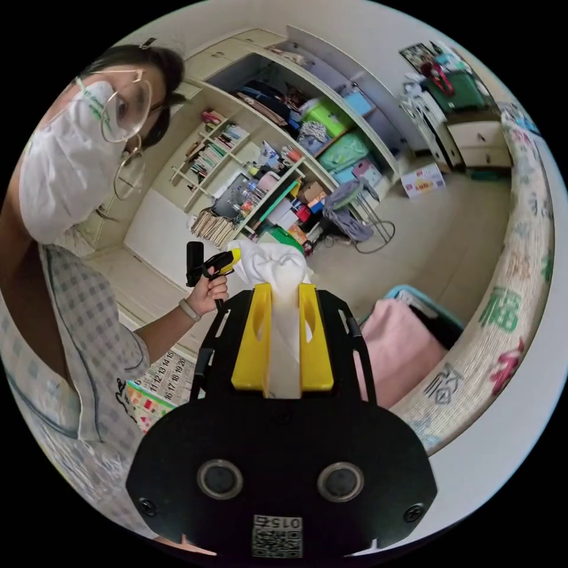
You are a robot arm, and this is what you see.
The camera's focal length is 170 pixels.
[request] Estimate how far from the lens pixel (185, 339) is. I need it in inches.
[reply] 53.9 in
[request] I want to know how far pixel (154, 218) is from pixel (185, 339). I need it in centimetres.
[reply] 148.6 cm
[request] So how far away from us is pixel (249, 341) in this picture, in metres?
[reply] 0.075 m
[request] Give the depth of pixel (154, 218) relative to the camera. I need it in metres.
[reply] 1.560 m
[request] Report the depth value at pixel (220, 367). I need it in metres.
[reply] 0.064 m
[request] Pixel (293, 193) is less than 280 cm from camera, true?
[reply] yep
